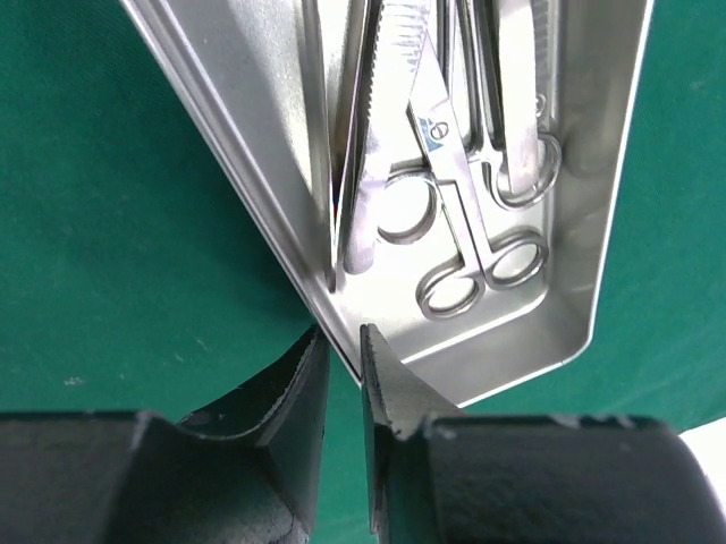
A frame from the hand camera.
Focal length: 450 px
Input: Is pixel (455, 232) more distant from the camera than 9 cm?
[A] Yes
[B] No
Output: [A]
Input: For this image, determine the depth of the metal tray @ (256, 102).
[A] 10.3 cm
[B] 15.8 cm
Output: [A]
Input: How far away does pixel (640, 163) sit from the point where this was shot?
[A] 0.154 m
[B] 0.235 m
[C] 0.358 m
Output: [A]
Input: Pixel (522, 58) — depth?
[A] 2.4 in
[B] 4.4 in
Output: [B]
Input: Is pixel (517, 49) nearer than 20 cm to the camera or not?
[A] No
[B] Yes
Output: [B]
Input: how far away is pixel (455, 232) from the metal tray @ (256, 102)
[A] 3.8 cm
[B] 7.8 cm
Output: [B]
